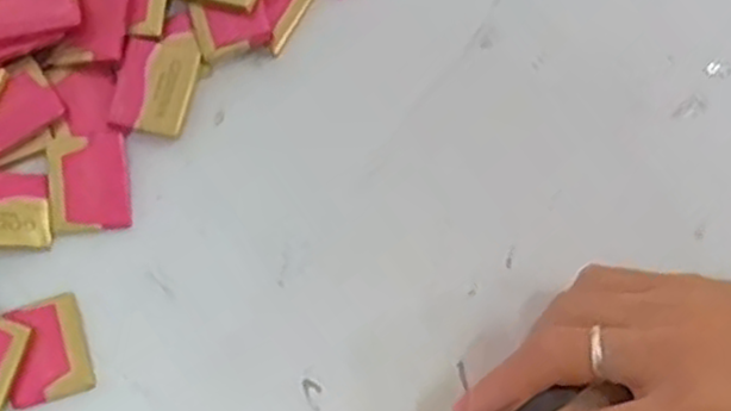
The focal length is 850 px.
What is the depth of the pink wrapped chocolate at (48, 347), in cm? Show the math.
Edge pixels: (31, 304), (55, 400)
Actual size ≈ 3.9 cm
Size in pixels = √((55 − 31)² + (400 − 304)²) = 99 px
Depth = focal length × actual size / size in pixels = 850 × 3.9 / 99 = 33.5 cm
